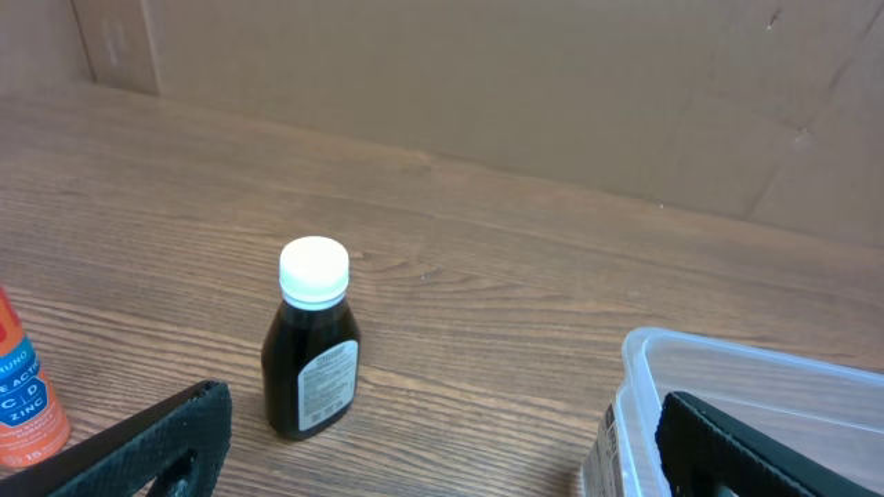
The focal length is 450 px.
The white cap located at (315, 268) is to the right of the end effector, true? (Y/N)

N

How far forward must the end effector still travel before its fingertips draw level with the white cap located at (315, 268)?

9.8 centimetres

